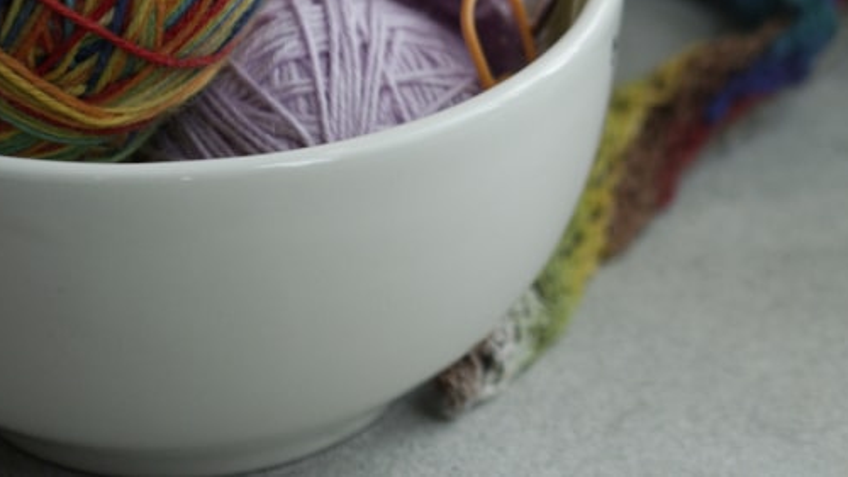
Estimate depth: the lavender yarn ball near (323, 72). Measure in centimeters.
51.5 cm
